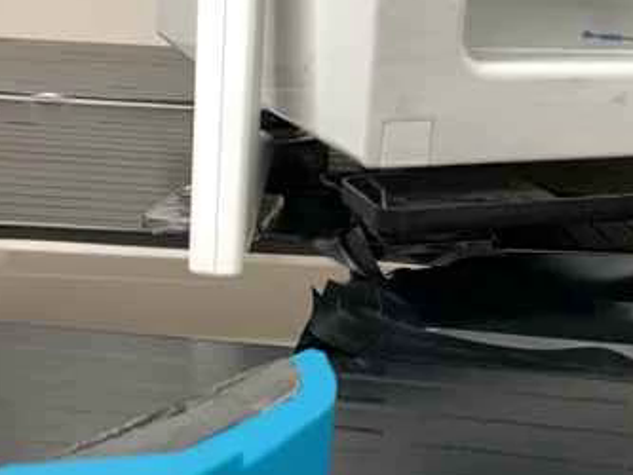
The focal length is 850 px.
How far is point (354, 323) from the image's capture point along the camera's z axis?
0.31 m

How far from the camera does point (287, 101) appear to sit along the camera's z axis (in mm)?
340

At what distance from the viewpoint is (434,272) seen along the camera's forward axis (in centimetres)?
33.6

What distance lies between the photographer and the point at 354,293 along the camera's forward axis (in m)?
0.32

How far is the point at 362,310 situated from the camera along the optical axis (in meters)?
0.31
